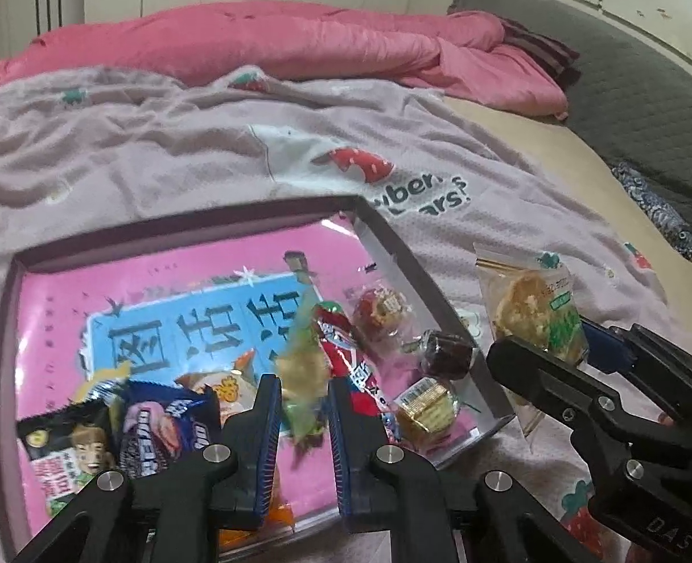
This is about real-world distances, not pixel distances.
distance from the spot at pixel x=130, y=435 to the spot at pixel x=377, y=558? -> About 6 in
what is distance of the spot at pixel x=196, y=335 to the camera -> About 8 in
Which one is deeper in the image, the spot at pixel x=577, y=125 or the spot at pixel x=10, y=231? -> The spot at pixel x=577, y=125
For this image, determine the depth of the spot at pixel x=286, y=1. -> About 42 in
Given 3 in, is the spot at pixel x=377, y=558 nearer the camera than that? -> No
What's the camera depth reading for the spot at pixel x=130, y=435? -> About 5 in
